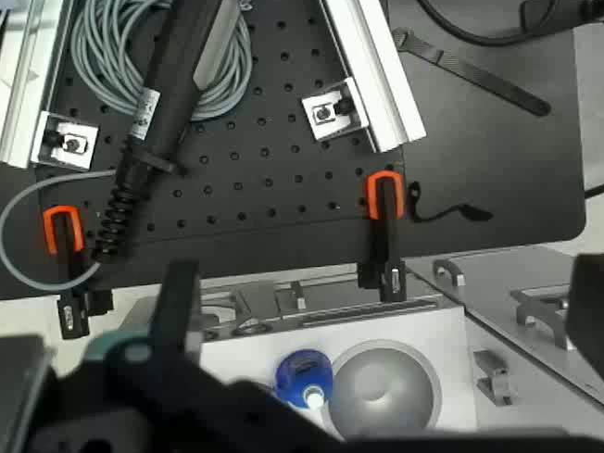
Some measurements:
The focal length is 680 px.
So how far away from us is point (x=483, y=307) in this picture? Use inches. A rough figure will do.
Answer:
36
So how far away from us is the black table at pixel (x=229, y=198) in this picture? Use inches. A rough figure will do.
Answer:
22
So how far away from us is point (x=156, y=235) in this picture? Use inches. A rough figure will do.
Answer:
22
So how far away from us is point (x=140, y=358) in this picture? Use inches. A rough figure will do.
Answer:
4
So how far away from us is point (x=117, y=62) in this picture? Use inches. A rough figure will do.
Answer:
21
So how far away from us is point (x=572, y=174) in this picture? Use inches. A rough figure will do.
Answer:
24
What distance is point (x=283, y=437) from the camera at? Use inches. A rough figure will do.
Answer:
3
